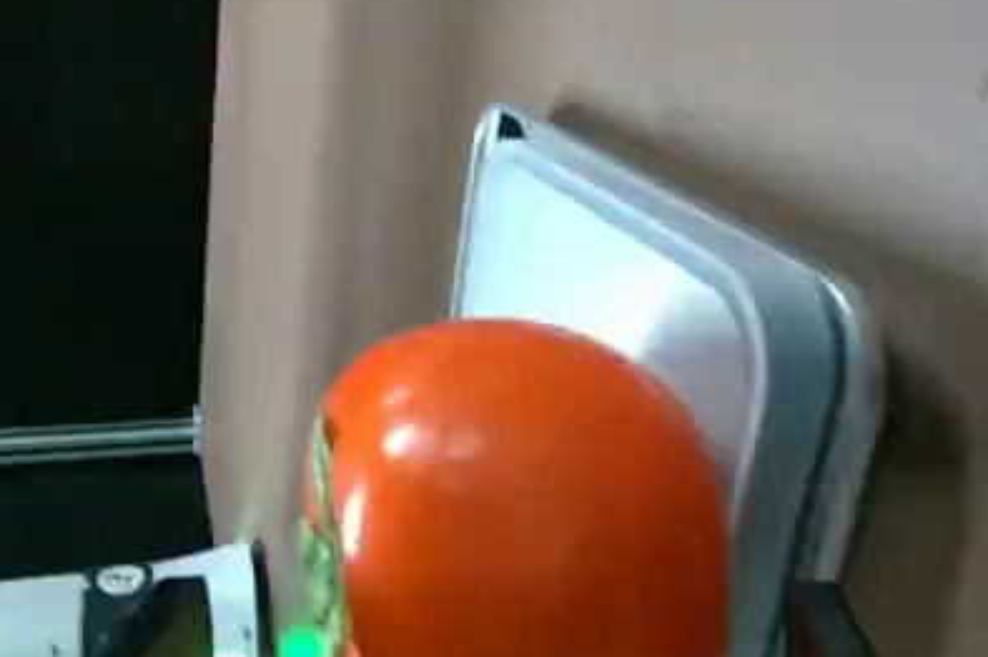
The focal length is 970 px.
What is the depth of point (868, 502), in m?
0.190
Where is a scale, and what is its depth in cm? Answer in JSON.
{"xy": [580, 241], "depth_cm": 22.2}
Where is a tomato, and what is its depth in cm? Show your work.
Position in the image: (522, 500)
Edges: (341, 601), (724, 538)
Apparent size = √((724 - 341)² + (601 - 538)²) = 388 px
True size ≈ 5.8 cm
Distance from the camera = focal length · true size / apparent size = 970 · 5.8 / 388 = 14.5 cm
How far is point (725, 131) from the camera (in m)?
0.234
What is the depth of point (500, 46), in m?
0.368
